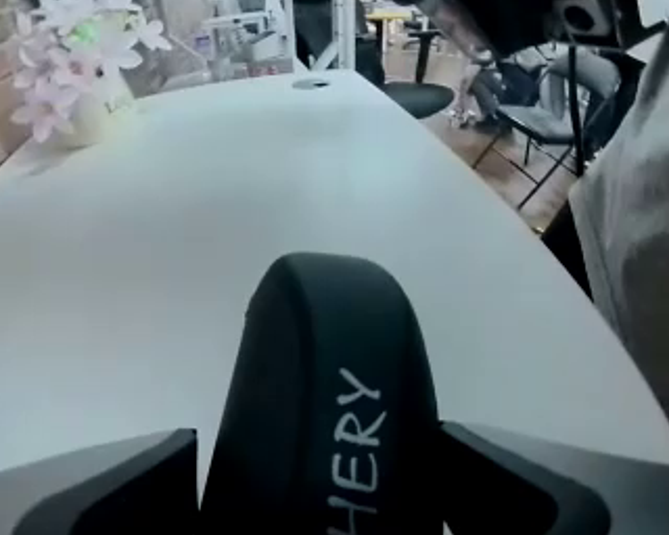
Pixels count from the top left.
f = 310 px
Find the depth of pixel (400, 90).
49.8in
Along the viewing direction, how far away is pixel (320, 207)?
8.9in
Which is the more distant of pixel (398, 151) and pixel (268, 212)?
pixel (398, 151)
